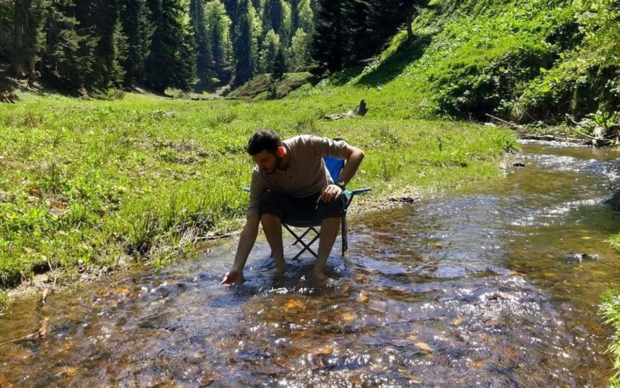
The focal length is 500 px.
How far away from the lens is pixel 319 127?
16.7 metres

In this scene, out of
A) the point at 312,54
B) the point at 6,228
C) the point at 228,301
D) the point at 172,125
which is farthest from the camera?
the point at 312,54

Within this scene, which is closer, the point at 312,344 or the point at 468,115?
the point at 312,344

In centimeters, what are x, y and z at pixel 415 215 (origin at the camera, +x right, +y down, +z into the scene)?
(159, 33, 756)

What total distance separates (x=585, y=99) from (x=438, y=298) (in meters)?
15.1

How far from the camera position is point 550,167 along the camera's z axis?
11.1 m

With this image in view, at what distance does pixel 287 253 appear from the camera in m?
5.91

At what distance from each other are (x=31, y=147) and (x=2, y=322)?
537 centimetres

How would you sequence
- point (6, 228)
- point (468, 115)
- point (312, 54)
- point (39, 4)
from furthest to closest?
point (312, 54) > point (39, 4) > point (468, 115) > point (6, 228)

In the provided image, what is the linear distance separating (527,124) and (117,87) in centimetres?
3818

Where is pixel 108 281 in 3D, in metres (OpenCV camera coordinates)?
(-1.97, 0.85, 4.90)

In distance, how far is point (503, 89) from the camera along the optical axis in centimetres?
2031

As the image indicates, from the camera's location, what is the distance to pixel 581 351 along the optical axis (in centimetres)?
336

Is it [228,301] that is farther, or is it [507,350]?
[228,301]

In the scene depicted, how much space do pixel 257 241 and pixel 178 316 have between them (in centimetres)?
241

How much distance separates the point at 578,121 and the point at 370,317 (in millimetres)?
14942

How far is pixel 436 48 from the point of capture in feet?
97.9

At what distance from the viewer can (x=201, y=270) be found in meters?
5.21

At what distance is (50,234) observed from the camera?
5512mm

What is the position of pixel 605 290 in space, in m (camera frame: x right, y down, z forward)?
(2.55, 0.83, 4.33)

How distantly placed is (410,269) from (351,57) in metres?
37.3

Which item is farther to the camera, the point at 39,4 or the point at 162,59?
the point at 162,59

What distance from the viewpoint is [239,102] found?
34656 mm
